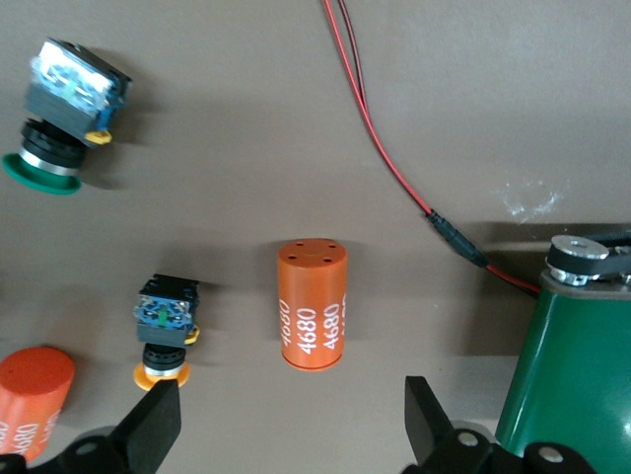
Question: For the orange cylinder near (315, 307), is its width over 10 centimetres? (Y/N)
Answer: N.

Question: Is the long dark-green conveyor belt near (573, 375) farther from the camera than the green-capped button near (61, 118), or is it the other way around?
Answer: The long dark-green conveyor belt.

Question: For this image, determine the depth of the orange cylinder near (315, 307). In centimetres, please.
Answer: 23.8 centimetres.

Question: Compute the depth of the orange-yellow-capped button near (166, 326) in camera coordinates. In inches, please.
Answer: 10.1 inches.

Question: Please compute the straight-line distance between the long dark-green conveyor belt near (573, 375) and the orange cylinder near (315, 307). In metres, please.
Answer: 0.167 metres.

